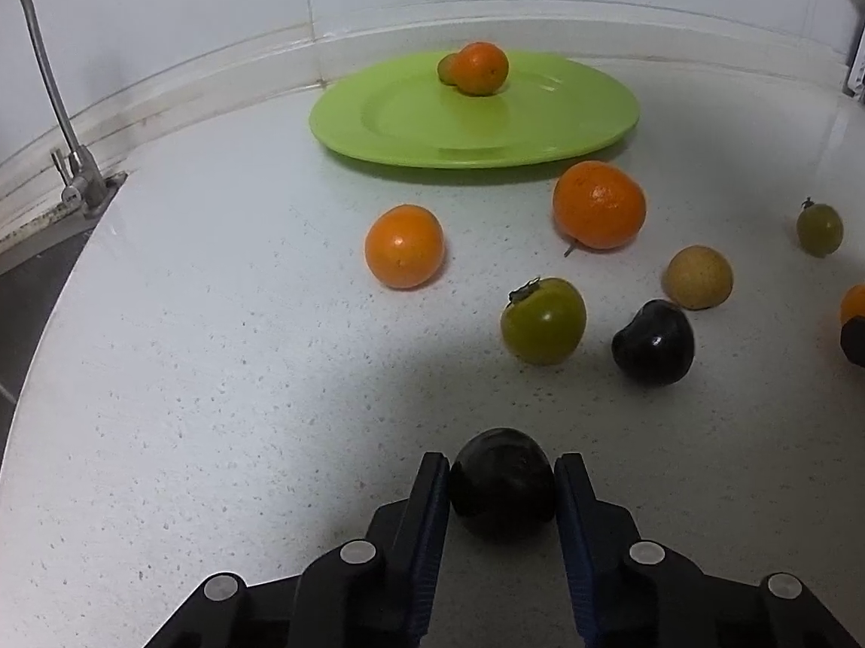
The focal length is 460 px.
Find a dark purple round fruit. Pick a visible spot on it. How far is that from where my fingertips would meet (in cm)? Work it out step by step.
Where the fingertips would meet: pixel (500, 469), depth ~ 13.1 cm
Dark purple round fruit: pixel (501, 495), depth ~ 10.5 cm
Ahead = object depth - fingertip depth = 10.5 - 13.1 = -2.6 cm
Right of the fingertips ~ 0.0 cm
Down from the fingertips ~ 0.0 cm
Straight-line distance = sqrt(ahead**2 + right**2 + down**2) = sqrt((-2.6)**2 + 0.0**2 + 0.0**2) = 2.6 cm
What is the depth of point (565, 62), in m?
0.322
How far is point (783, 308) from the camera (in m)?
0.180
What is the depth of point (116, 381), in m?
0.150
